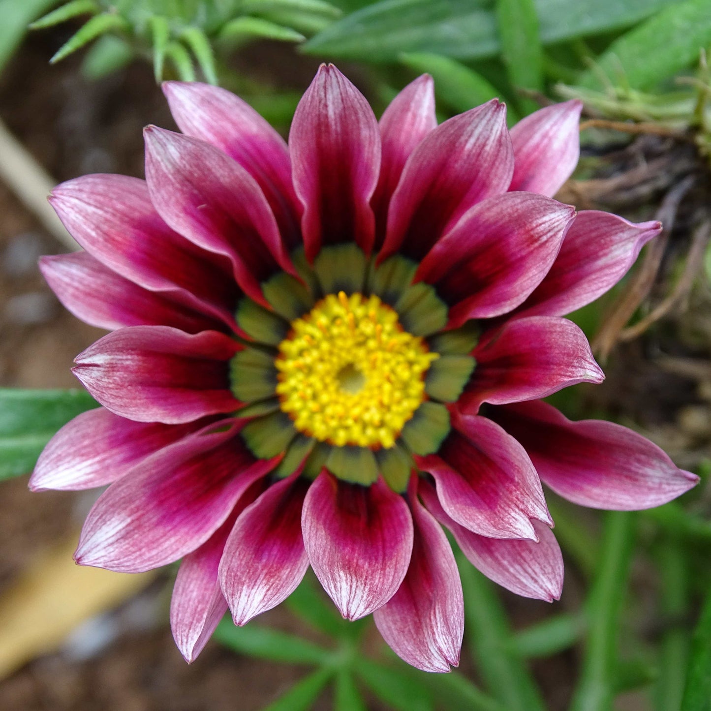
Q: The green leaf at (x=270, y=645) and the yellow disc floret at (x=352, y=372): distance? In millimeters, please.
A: around 51mm
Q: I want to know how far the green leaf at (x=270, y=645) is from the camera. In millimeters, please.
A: around 177mm
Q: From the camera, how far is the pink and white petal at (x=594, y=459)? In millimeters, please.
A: around 124mm
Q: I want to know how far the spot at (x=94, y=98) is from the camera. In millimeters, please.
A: around 227mm
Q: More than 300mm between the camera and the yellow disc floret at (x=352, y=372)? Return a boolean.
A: false
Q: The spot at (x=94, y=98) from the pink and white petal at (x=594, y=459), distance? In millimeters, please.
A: around 141mm
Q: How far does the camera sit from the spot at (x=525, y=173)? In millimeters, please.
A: around 127mm
